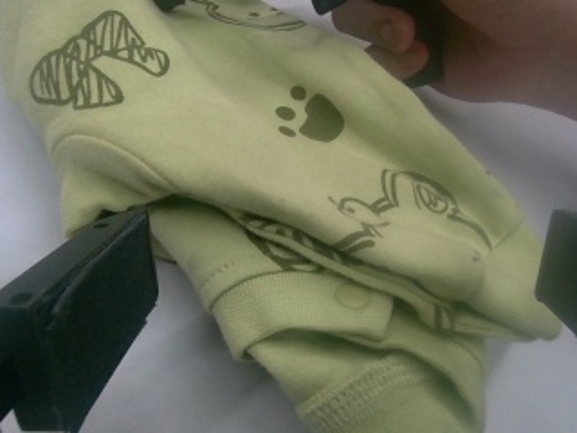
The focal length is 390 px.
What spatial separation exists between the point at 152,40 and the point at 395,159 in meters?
0.082

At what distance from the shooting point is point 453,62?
0.201 meters

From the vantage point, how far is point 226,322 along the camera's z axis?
89 mm

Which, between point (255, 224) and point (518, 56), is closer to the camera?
point (255, 224)

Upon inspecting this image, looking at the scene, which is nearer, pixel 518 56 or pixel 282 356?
pixel 282 356

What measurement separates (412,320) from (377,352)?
0.038ft

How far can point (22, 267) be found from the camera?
123mm

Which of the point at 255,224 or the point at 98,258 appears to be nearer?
the point at 98,258

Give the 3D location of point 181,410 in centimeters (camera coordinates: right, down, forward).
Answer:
(-2.9, 5.3, 10.8)

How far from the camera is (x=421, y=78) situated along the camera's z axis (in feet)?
0.683

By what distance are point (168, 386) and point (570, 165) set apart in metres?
0.250

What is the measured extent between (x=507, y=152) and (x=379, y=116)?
0.136 meters

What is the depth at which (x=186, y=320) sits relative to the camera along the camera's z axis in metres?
0.123

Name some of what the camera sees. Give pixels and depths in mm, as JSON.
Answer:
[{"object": "garment", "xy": [302, 179], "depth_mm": 100}]

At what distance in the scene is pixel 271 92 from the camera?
135 mm

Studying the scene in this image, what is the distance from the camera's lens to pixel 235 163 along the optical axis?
0.097 metres

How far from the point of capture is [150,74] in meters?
0.108

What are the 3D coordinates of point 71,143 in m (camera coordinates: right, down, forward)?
(-0.054, -0.018, 0.098)
